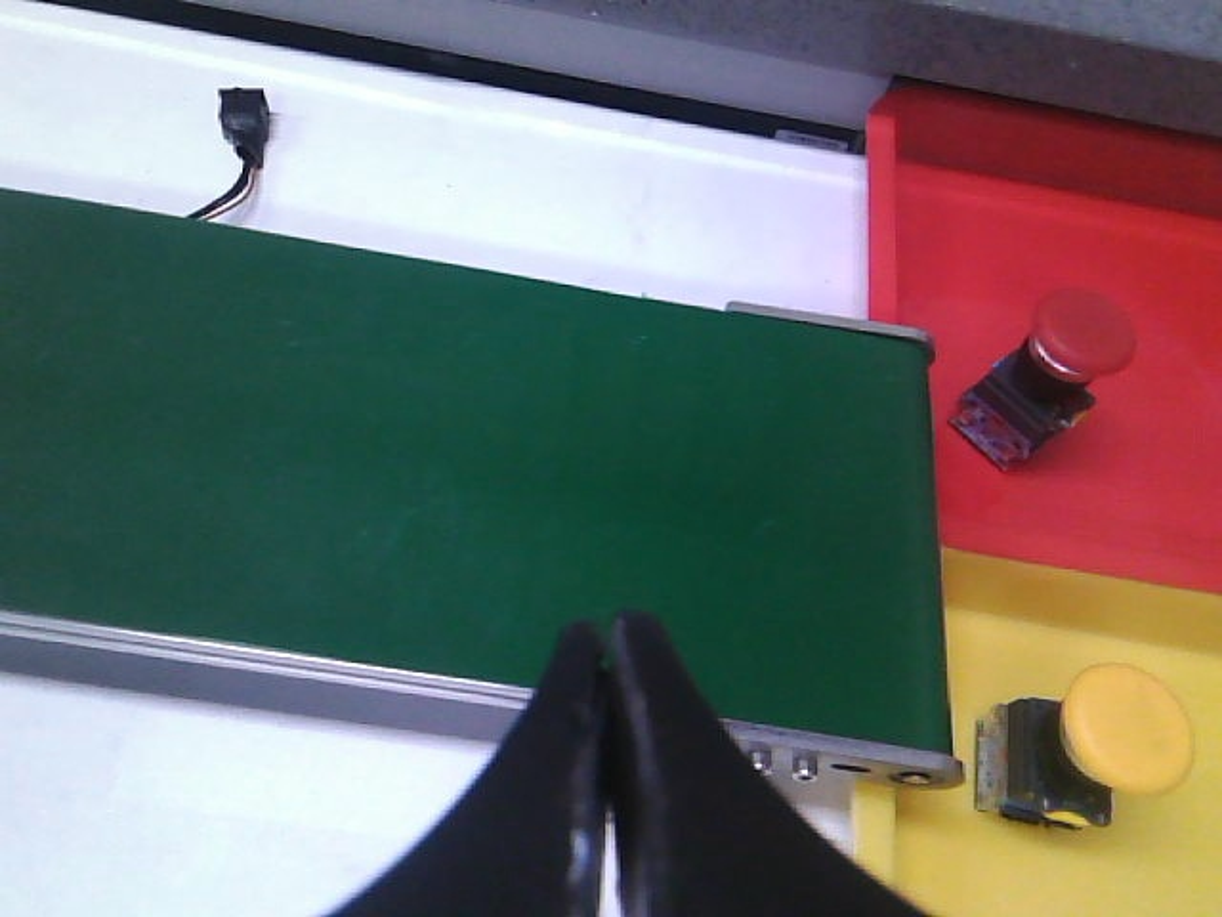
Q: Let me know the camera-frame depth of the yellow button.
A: Estimated at 10.8 inches.
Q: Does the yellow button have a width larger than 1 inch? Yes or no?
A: yes
